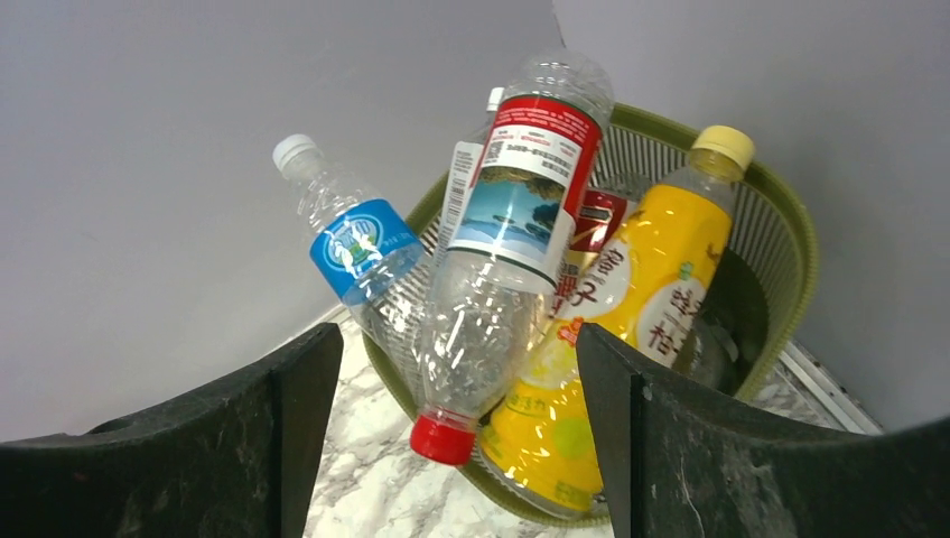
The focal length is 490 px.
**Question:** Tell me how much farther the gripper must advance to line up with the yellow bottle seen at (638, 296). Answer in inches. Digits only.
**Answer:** 2.4

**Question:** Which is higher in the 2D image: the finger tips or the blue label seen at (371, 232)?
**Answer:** The blue label seen at (371, 232)

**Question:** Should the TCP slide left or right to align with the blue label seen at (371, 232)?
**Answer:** left

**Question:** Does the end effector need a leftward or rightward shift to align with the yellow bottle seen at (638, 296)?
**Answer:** right

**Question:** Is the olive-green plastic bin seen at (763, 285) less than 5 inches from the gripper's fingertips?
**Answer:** Nope

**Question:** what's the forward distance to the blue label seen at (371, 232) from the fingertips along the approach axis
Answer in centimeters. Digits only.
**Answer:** 13.2

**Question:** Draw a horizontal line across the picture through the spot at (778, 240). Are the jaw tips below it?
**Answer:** Yep

